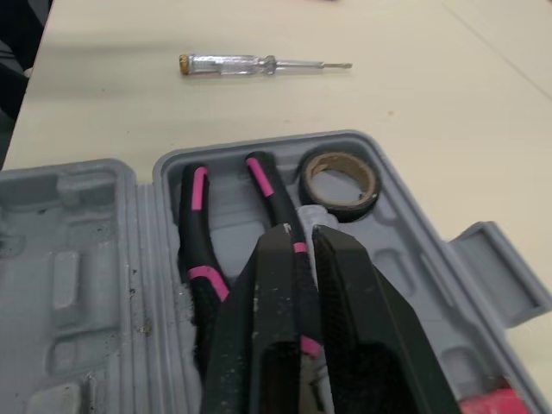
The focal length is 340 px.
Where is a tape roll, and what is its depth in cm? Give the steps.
Pixel: (346, 163)
Endpoints: (301, 166), (375, 201)
Span in pixels = sqrt((375 - 301)^2 + (201 - 166)^2) = 82 px
True span: about 4.2 cm
Depth = focal length * true span / span in pixels = 340 * 4.2 / 82 = 17.4 cm
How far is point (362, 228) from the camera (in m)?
0.16
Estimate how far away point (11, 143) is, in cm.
18.4
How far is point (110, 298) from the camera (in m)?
0.13
